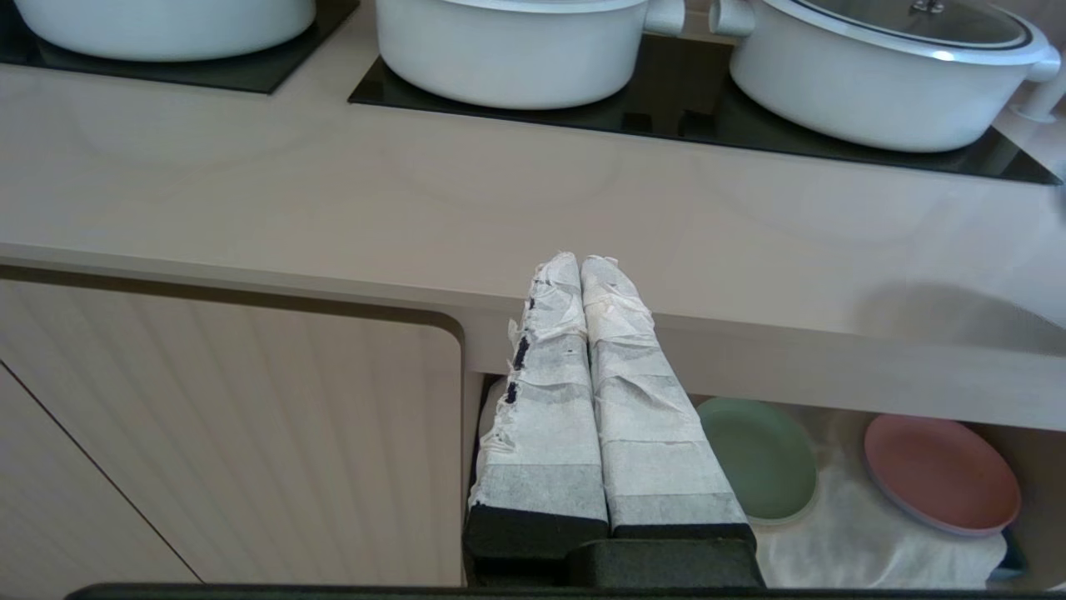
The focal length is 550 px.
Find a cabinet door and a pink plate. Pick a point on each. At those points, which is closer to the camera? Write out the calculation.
Cabinet door: pixel (224, 433), depth ≈ 52.3 cm
Pink plate: pixel (942, 470), depth ≈ 80.8 cm
Comparison: 52.3 < 80.8
Closer: cabinet door
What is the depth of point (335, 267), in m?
0.39
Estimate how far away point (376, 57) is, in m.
0.67
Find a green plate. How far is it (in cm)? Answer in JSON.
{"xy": [762, 459], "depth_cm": 80.5}
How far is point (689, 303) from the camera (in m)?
0.40
